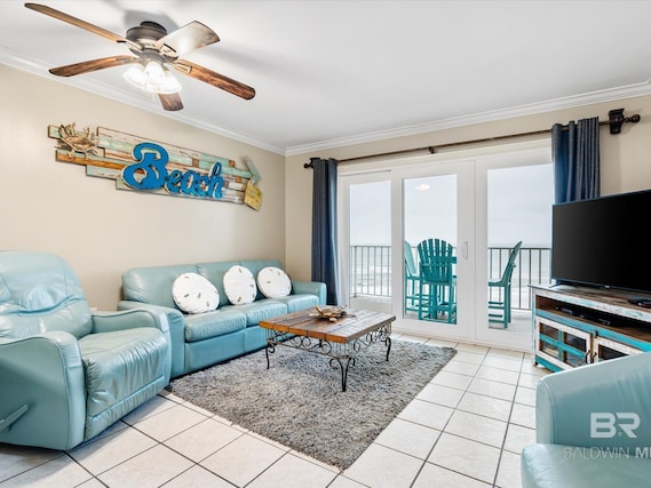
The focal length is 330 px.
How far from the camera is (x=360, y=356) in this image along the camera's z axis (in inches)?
122

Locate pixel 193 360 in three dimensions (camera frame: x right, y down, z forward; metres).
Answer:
(-1.06, 0.95, 2.74)

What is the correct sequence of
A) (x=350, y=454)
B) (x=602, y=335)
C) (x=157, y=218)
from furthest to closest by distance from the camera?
(x=157, y=218), (x=602, y=335), (x=350, y=454)

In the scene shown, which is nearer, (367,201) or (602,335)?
(602,335)

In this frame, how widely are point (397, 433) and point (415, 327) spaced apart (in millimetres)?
2108

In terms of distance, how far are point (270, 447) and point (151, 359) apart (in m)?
0.95

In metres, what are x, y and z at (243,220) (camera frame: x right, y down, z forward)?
(-1.04, -0.30, 4.28)

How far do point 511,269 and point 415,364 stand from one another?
146 centimetres

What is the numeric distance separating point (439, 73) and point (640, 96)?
176 cm

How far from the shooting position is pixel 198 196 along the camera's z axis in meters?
3.73

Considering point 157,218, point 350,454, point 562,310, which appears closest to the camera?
point 350,454

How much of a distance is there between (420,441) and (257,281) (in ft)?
8.42

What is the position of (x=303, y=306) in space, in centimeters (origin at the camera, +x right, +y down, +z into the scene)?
(-24, 71, 376)

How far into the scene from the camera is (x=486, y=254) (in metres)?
3.46

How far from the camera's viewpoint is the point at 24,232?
2.56m

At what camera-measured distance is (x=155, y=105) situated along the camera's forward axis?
3.31 meters

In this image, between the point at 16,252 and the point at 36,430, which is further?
the point at 16,252

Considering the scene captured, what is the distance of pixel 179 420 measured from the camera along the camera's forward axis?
2109mm

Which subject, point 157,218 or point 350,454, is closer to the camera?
point 350,454

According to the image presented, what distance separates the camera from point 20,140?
253 centimetres

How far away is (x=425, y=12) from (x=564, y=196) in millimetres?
2042

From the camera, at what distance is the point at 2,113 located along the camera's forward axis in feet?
8.05

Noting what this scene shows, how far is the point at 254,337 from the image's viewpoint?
3226mm
